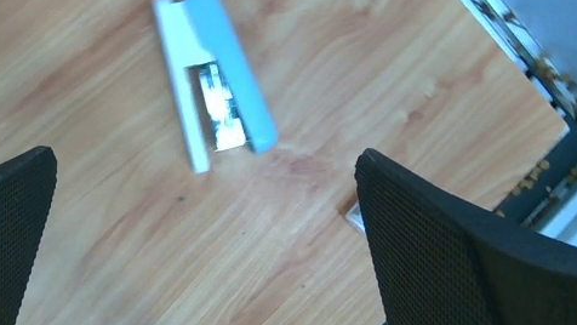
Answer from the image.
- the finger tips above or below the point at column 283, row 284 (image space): above
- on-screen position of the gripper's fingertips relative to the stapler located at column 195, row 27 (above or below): below
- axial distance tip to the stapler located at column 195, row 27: 13.9 centimetres
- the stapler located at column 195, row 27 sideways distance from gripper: left by 1.1 centimetres
